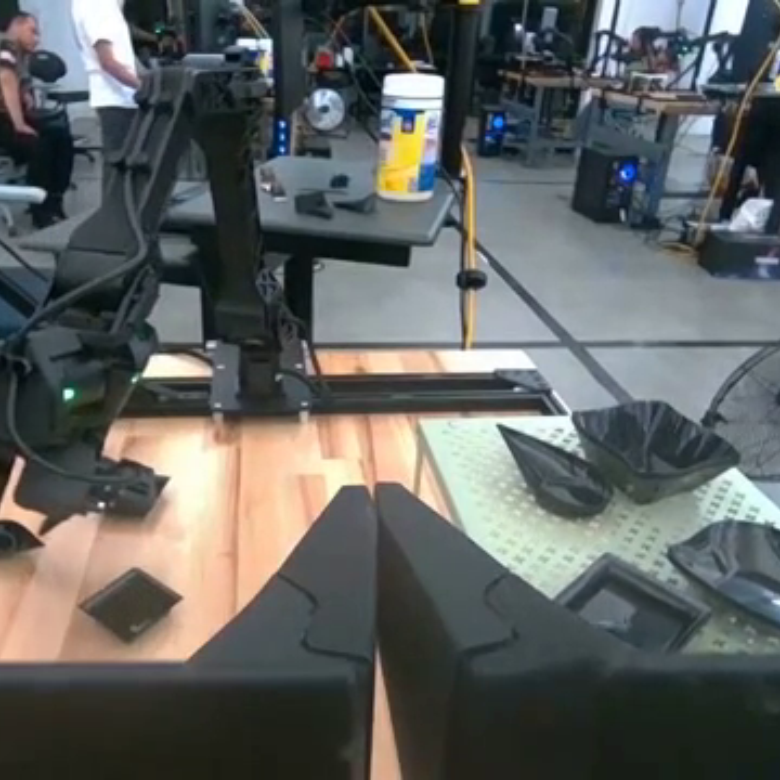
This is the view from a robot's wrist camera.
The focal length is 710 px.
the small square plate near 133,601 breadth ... 2.3 inches
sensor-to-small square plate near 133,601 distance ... 22.8 inches
